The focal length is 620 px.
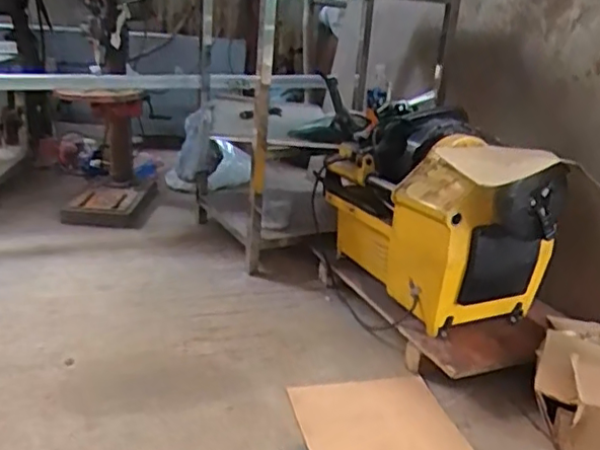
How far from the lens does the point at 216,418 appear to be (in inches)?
47.10

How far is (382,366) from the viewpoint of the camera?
130.6 centimetres

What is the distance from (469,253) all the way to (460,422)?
34.3 centimetres

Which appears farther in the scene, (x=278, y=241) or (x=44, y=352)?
(x=278, y=241)

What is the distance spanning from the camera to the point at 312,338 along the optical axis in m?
1.428

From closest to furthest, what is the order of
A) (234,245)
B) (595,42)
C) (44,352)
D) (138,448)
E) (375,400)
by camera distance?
(138,448)
(375,400)
(44,352)
(595,42)
(234,245)

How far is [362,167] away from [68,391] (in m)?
0.837

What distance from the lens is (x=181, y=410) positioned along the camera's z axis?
3.885 feet

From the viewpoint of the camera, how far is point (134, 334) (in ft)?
4.763

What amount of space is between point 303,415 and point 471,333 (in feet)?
1.338

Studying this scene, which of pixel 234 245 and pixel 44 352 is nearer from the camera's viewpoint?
pixel 44 352

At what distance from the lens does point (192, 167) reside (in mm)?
2016

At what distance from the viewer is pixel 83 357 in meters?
1.384

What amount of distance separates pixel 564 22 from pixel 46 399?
62.42 inches

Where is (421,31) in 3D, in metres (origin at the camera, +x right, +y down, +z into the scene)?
(0.413, -0.659, 2.111)

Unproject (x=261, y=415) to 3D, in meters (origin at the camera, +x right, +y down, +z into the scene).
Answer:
(-0.074, 0.372, 1.210)

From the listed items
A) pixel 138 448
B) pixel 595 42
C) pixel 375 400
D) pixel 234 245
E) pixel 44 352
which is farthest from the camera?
pixel 234 245

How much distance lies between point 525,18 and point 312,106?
3.518ft

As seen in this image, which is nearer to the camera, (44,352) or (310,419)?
(310,419)

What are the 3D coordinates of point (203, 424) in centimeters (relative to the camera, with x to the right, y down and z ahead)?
(-18.3, 37.6, 116.6)

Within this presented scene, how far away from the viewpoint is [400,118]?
151.7cm

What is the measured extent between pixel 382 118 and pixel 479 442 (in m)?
0.792

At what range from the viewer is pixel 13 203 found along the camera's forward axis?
7.358 ft
